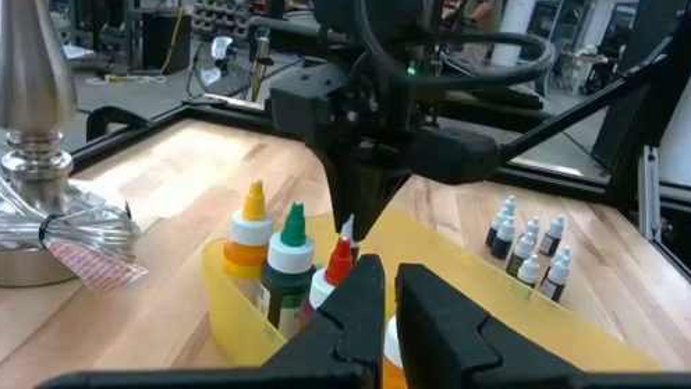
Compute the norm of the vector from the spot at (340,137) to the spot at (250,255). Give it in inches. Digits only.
4.0
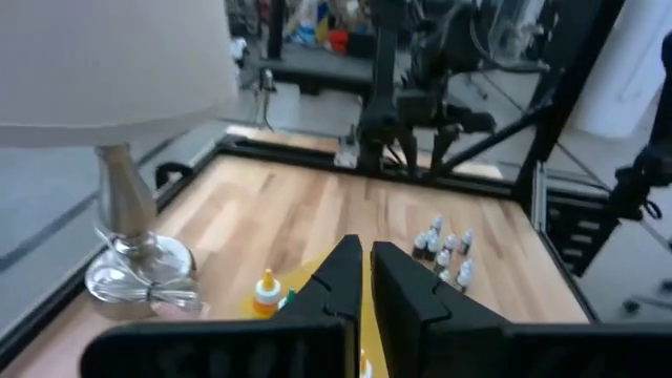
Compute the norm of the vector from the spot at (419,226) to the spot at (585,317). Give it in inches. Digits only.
11.3
